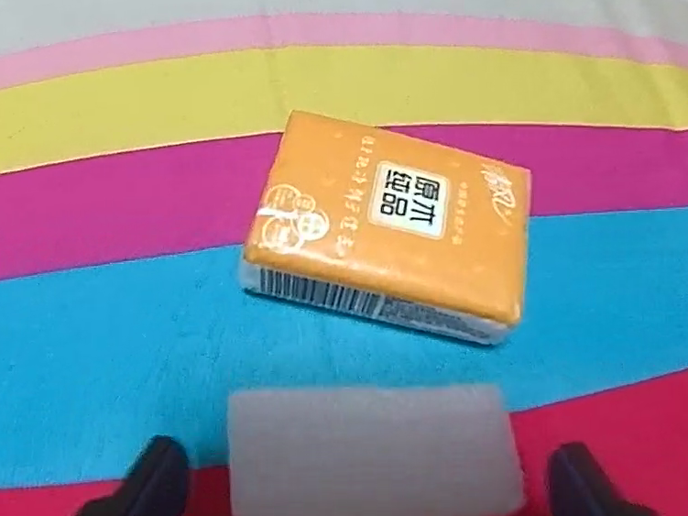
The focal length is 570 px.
A scanner reads this picture one horizontal line at a time, beginning with the bottom line. Which of the orange tissue pack or the white foam block @ <371, 458> does it reach first?
Answer:
The white foam block
Using top-left origin pixel coordinates, which of the white foam block @ <371, 458> or the orange tissue pack has the minimum vertical coordinate?
Answer:
The orange tissue pack
